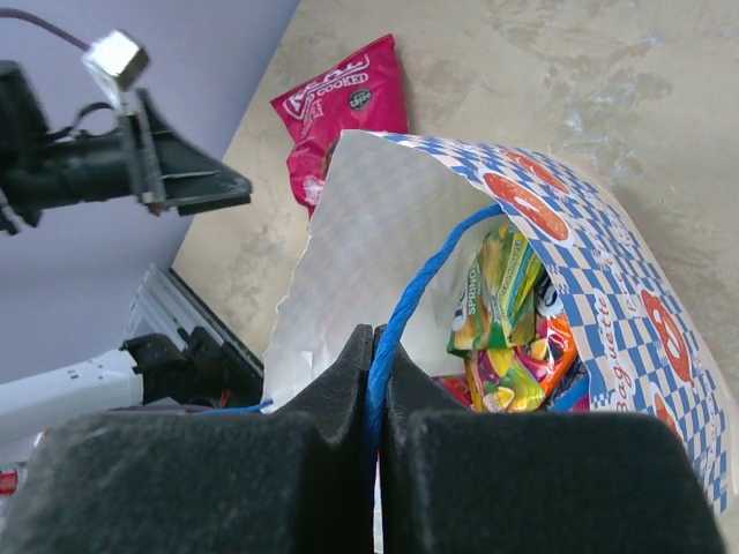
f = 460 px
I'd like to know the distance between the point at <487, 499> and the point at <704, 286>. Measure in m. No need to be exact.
Roughly 0.46 m.
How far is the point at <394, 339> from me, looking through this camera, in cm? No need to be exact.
Roughly 12 cm.
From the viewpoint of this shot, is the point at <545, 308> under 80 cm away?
Yes.
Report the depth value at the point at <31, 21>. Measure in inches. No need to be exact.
Roughly 22 in.
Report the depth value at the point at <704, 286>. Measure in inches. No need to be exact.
Roughly 15 in.
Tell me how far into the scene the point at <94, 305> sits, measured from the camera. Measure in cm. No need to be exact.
Roughly 80 cm.
